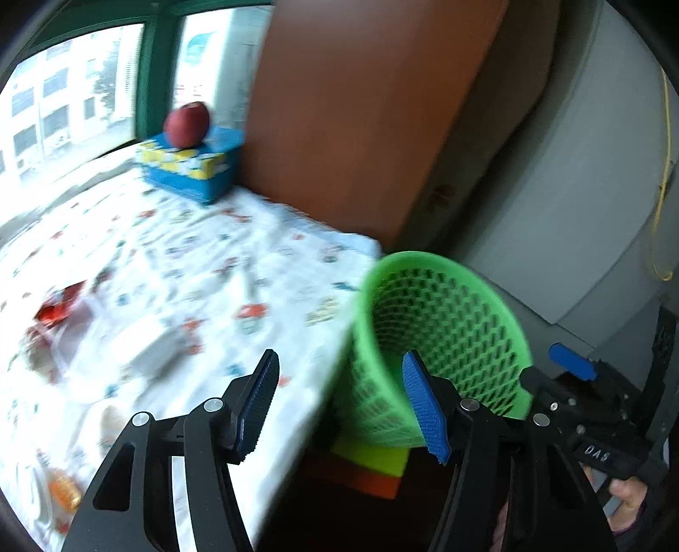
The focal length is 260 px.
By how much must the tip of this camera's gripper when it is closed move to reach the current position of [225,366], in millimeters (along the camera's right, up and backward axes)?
(-113, -43, -106)

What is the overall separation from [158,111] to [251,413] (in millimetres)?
839

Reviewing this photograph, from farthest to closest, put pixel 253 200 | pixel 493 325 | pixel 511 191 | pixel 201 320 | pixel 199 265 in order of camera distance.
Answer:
pixel 511 191
pixel 253 200
pixel 493 325
pixel 199 265
pixel 201 320

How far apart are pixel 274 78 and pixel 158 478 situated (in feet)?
1.416

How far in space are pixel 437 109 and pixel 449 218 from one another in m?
0.462

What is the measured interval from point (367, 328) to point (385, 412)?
90 millimetres

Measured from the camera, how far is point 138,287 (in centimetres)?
26.2

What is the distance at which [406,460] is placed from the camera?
0.384m

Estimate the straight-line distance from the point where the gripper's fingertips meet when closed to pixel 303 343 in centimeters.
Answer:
15.1

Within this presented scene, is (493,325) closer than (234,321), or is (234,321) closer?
(234,321)

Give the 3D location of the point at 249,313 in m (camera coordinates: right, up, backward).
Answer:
(-0.101, -0.028, -0.283)

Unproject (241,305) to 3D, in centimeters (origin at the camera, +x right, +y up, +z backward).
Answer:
(-11.3, -1.9, -28.8)

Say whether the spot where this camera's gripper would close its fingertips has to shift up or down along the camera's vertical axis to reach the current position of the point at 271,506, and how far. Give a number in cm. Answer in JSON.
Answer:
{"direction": "down", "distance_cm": 14.9}

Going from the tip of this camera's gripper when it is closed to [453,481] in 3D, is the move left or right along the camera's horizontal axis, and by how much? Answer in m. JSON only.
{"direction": "right", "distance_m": 0.032}

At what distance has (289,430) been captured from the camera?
0.684 feet

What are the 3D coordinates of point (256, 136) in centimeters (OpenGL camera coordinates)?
(-13.3, 24.6, -35.6)

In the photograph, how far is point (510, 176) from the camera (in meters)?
0.483

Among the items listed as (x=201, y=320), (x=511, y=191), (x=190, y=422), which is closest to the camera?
(x=190, y=422)

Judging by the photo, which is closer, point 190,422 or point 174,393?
point 190,422

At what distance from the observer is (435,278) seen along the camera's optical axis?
381 mm

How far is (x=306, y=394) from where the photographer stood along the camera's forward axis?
0.768 feet

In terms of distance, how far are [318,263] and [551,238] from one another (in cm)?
54.5

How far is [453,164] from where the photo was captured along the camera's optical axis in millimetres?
547

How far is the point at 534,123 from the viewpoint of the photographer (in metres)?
0.387

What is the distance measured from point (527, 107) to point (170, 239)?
0.771 metres

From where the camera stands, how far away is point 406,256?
342mm

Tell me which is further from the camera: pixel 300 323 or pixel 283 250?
pixel 283 250
